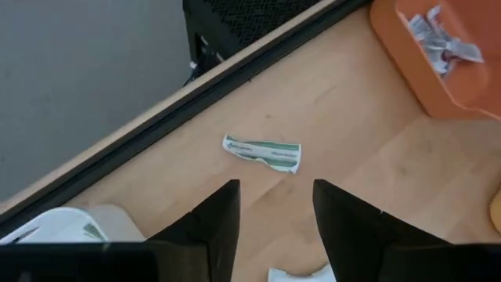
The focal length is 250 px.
- In a straight line, how far is the wrapped strip at pixel <262, 153> from the fingertips, in inches? Digits only.
= 6.6
